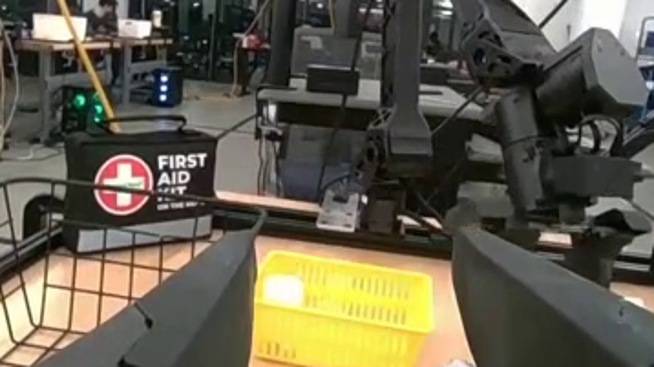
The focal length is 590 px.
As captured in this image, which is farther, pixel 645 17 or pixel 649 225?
pixel 645 17

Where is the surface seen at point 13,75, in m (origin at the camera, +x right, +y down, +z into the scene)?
(-1.816, -0.623, 3.298)

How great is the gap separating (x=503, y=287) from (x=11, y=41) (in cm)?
368.5

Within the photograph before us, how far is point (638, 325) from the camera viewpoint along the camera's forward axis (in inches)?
2.74

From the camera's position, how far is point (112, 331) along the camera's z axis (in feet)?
0.218

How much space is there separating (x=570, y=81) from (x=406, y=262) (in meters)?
0.331

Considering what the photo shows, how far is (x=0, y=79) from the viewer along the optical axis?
3289 mm

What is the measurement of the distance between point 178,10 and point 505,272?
5.341 m

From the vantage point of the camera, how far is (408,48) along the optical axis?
736mm

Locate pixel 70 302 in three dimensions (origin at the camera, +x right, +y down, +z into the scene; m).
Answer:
(-0.240, 0.110, 0.547)

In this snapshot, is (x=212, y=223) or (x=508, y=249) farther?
(x=212, y=223)

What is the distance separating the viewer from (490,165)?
112.2 cm

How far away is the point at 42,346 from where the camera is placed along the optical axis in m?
0.476

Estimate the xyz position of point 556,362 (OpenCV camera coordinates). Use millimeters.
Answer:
(28, 22, 75)

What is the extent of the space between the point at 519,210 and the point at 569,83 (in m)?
0.113

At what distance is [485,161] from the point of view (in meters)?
1.120

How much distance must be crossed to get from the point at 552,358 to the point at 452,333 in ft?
1.729

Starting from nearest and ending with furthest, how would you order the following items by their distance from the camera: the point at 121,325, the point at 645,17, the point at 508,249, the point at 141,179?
1. the point at 121,325
2. the point at 508,249
3. the point at 141,179
4. the point at 645,17

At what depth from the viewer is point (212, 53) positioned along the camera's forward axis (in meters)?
5.083

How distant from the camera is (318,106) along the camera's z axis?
111.2cm

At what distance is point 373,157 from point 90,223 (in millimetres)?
346

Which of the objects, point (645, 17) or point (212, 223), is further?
point (645, 17)

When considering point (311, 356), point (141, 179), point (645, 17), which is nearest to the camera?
point (311, 356)
